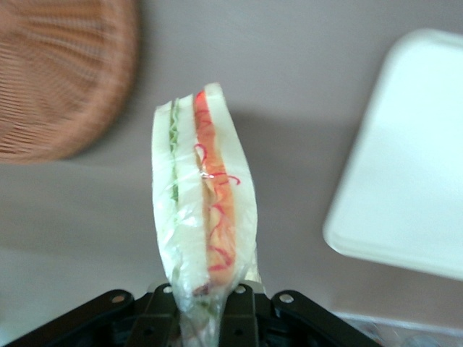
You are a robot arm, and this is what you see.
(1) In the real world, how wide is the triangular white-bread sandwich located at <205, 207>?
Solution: 0.045 m
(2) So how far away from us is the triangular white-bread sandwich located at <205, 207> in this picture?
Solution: 0.118 m
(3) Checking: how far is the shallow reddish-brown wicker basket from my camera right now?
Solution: 0.294 m
